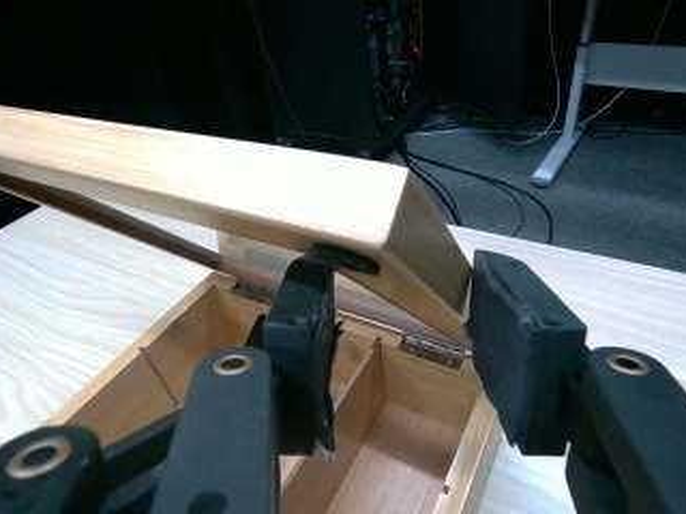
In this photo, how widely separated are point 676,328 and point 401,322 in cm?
24.1

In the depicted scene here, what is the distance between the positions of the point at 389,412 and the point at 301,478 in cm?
10.2

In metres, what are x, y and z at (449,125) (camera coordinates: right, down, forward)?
(0.505, -0.624, 2.182)

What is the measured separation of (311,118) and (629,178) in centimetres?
122.9

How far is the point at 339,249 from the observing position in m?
0.078

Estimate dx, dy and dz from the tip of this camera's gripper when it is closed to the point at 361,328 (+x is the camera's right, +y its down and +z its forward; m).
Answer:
(-0.002, 0.039, 0.186)

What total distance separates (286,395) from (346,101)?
71.83 inches

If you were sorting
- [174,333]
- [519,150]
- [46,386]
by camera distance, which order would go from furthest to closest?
[519,150] → [46,386] → [174,333]

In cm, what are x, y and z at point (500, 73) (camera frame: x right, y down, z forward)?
(68.1, -79.0, 197.1)

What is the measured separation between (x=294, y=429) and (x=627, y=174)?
1954 millimetres

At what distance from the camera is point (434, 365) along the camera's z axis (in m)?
0.275

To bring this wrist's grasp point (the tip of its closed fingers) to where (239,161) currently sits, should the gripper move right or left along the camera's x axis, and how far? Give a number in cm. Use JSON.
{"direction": "left", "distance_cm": 3.3}

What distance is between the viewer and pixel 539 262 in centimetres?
43.9

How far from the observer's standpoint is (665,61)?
1.566 m

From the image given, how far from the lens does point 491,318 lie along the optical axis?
0.281 feet

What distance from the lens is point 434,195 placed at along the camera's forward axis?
1732 mm

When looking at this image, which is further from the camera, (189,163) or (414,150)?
(414,150)

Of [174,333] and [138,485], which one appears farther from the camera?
[174,333]

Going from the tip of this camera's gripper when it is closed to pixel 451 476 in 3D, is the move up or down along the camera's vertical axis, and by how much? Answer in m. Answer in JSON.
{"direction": "down", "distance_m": 0.096}

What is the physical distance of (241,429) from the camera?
0.185 feet

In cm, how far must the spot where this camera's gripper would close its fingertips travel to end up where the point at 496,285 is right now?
3.0

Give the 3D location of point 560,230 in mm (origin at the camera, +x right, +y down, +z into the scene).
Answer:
(709, -87, 1483)

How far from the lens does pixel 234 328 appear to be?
0.374 metres

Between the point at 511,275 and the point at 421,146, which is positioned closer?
the point at 511,275

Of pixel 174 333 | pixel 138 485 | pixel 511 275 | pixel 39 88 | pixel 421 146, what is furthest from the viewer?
pixel 421 146

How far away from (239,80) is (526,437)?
6.158 ft

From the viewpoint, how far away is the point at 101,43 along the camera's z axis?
1.515m
